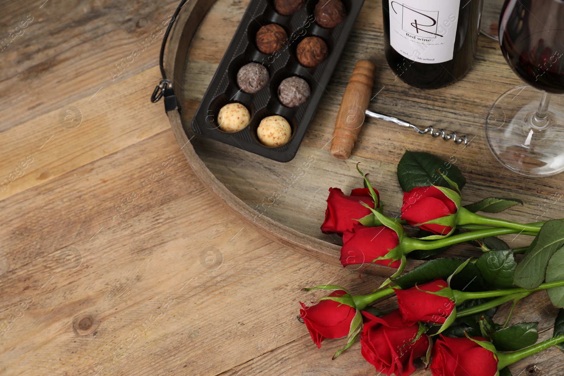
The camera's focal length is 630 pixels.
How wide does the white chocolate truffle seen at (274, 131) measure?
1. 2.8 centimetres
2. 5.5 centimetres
1.
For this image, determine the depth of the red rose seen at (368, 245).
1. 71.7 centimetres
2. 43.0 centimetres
2.
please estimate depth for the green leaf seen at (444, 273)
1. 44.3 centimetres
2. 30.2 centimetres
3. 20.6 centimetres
1.
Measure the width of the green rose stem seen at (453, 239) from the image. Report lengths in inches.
0.2 inches
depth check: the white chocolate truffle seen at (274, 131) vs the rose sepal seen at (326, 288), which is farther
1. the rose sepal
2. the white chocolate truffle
2.
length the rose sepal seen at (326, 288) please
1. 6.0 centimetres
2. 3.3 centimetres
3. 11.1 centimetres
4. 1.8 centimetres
2.
